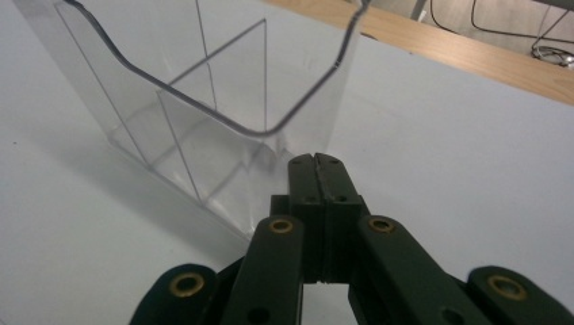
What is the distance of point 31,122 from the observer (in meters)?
0.189

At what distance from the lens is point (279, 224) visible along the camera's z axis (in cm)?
7.2

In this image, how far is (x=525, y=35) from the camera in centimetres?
146.4

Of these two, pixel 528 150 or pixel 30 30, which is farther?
pixel 30 30

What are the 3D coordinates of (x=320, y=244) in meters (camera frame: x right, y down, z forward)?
(0.009, 0.022, 0.079)

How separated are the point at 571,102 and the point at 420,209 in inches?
8.58

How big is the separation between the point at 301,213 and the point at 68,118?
0.192 metres

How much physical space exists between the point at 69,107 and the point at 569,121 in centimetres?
35.5

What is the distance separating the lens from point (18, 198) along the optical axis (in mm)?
158

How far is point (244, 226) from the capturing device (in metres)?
0.152

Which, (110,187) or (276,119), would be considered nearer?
(110,187)

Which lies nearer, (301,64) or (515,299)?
(515,299)

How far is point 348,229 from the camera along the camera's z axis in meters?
0.077

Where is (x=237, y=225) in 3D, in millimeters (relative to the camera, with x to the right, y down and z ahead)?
(-26, 33, 155)

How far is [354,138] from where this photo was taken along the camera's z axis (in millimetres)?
195

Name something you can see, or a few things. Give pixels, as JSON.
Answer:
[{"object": "clear organizer", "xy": [203, 102]}]

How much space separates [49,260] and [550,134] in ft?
1.029

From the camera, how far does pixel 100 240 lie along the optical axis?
0.147 metres
